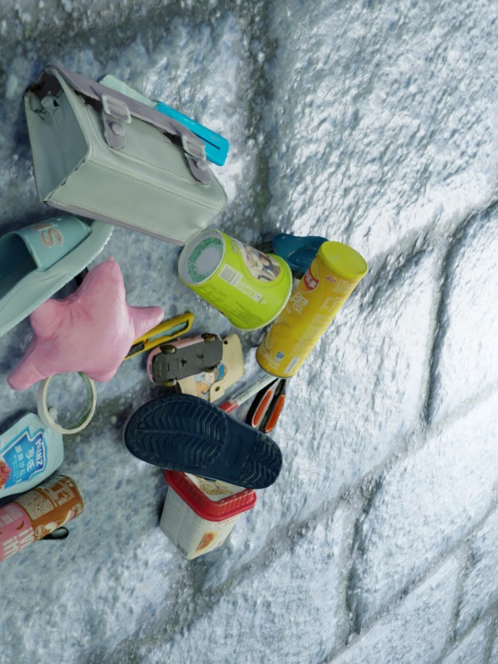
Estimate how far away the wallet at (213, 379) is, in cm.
121.0
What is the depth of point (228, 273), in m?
1.041
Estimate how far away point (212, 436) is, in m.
1.138
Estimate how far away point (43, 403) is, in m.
1.013
